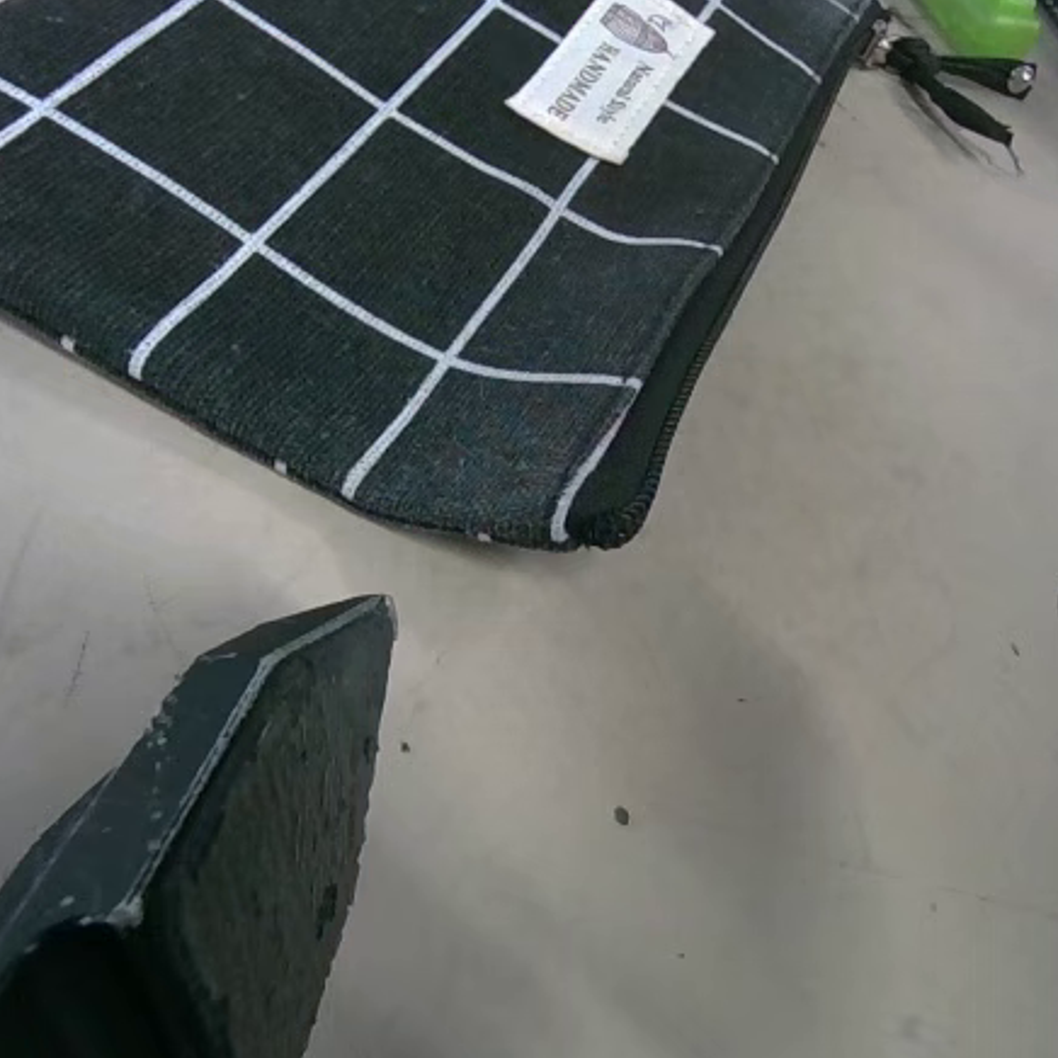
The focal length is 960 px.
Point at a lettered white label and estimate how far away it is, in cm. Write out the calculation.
Pixel: (607, 78)
Endpoints: (566, 36), (663, 105)
Size in pixels = √((663 − 566)² + (105 − 36)²) = 119 px
Real size ≈ 2.2 cm
Depth = focal length × real size ÷ size in pixels = 960 × 2.2 ÷ 119 = 17.7 cm
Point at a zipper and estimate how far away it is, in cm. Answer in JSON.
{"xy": [770, 231], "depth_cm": 18.0}
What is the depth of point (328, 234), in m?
0.137
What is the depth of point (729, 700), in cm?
13.6
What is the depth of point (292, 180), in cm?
13.9
